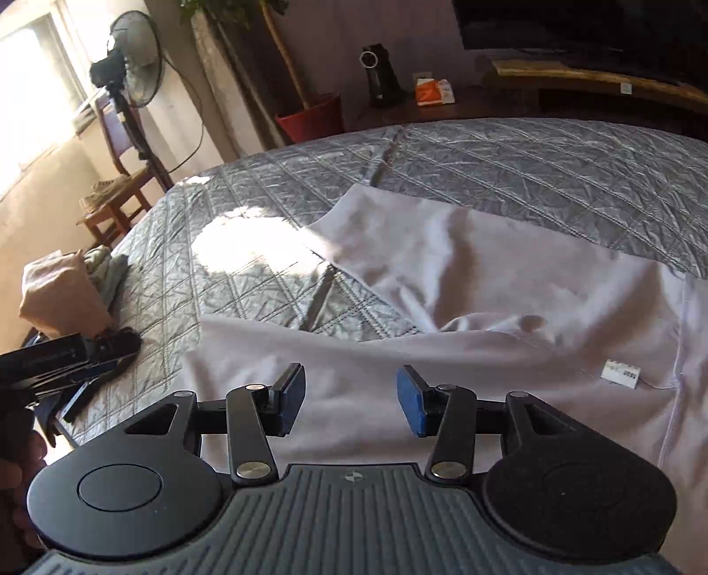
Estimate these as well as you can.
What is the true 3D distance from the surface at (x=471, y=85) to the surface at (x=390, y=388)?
Approx. 1.358 m.
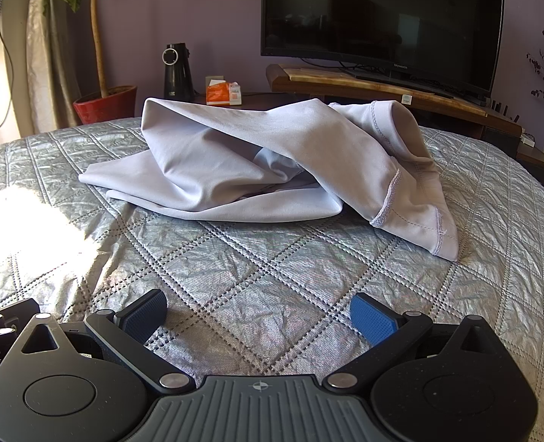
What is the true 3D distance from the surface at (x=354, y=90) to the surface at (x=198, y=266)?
Approx. 0.790 m.
